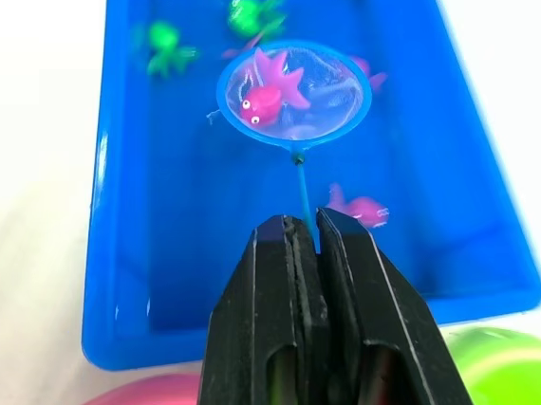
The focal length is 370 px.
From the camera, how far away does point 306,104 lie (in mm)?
181

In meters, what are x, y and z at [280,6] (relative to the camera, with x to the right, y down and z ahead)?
(0.007, -0.138, 0.255)

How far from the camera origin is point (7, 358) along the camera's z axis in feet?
0.55

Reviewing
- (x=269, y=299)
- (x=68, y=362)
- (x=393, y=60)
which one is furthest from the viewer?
(x=393, y=60)

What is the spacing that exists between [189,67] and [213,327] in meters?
0.20

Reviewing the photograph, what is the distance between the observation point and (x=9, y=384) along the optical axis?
164 millimetres

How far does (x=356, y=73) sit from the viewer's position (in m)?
0.18

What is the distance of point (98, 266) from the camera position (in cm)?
13.5

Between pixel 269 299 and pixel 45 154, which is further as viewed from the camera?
pixel 45 154

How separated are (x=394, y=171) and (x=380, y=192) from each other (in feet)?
0.06

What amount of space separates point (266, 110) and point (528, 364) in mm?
167

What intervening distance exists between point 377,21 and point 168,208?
0.641ft

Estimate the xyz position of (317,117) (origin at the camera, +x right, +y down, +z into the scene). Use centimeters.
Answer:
(2.3, -4.1, 17.8)

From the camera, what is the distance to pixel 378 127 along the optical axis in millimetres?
238

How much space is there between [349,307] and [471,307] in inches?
4.80

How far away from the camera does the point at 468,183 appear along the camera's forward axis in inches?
7.46

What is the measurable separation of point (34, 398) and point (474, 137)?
0.24 metres

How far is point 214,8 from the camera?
0.812ft

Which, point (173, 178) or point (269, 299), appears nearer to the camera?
point (269, 299)

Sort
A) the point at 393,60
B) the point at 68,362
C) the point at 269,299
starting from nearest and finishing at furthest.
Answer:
the point at 269,299, the point at 68,362, the point at 393,60

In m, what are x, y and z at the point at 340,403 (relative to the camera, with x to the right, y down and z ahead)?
(0.012, 0.034, 0.062)

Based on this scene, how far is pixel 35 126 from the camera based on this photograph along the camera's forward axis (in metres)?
0.22

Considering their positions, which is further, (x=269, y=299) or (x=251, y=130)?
(x=251, y=130)
